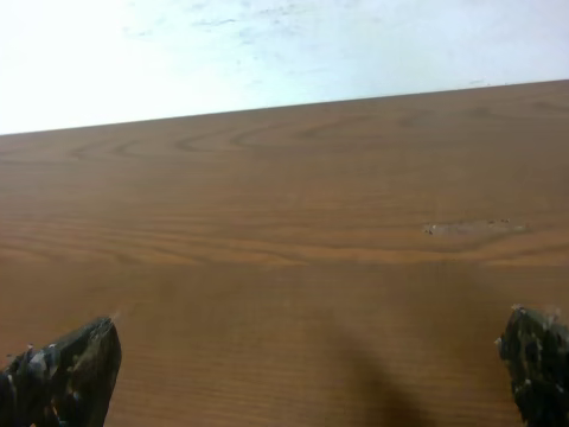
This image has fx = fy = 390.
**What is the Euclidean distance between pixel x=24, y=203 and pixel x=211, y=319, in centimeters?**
about 38.9 cm

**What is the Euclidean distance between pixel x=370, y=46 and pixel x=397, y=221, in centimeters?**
about 29.8 cm

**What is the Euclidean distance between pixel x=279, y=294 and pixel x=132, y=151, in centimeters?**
about 40.2 cm

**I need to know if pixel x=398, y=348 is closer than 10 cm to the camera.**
nope

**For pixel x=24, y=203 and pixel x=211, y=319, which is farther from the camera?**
pixel x=24, y=203

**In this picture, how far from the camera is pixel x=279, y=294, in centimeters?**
about 31.7 cm

